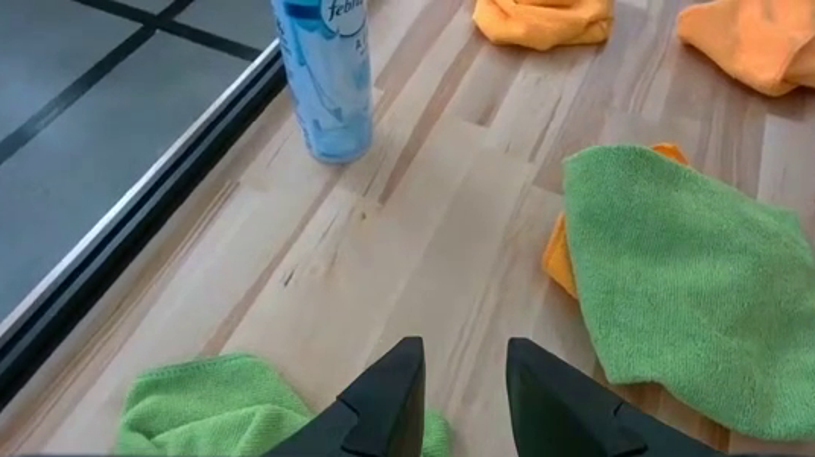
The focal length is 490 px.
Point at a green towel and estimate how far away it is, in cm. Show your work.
Position in the image: (694, 263)
Endpoints: (657, 154), (745, 434)
Apparent size = √((745 - 657)² + (434 - 154)²) = 294 px
Actual size ≈ 17.4 cm
Distance = focal length × actual size / apparent size = 490 × 17.4 / 294 = 29.0 cm
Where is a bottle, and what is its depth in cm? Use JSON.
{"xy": [323, 25], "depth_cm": 29.2}
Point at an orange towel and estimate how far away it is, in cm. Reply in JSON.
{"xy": [555, 260], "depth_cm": 33.6}
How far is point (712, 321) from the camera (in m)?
0.28
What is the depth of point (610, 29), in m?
0.50
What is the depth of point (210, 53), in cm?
177.1
